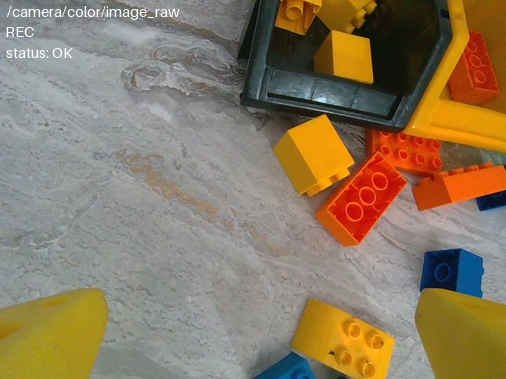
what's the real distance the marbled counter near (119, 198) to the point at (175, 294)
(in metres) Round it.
0.07 m.
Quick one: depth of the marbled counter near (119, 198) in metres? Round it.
0.19 m.
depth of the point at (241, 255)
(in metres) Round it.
0.20 m.
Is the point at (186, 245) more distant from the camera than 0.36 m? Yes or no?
No.
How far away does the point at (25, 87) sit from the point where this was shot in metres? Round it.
0.19 m.
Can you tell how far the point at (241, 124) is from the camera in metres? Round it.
0.22 m.
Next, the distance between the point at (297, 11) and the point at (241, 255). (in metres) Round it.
0.19 m.
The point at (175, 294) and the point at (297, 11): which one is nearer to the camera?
The point at (175, 294).
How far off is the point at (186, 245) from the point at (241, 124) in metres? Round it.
0.09 m.
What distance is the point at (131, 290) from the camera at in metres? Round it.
0.18 m.
